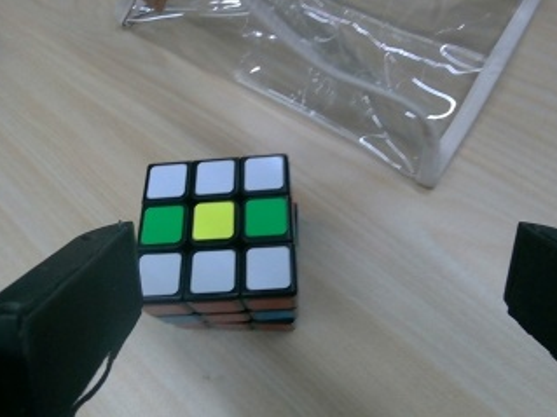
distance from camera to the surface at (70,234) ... 20.3 cm
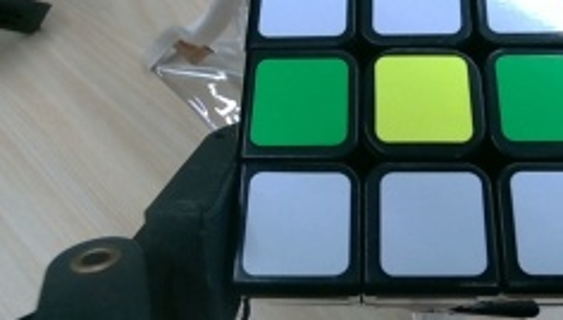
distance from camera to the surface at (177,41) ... 35.4 cm
